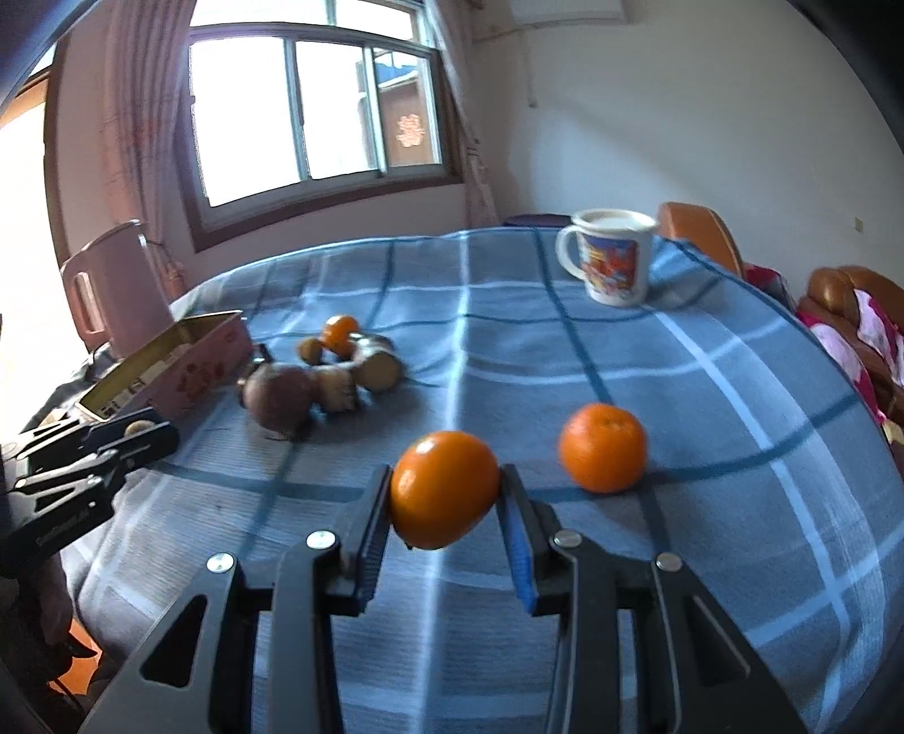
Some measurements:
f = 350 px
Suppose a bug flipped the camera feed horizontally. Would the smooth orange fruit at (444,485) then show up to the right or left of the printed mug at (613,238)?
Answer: right
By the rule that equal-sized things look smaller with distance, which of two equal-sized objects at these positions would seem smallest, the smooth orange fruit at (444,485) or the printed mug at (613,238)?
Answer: the printed mug
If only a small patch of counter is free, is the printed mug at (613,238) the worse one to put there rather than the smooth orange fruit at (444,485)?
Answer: yes
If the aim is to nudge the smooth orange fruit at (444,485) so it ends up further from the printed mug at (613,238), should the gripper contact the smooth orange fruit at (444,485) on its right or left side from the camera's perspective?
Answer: right
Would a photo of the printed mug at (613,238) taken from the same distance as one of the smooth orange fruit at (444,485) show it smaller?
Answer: no
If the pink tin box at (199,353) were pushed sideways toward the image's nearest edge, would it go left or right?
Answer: left
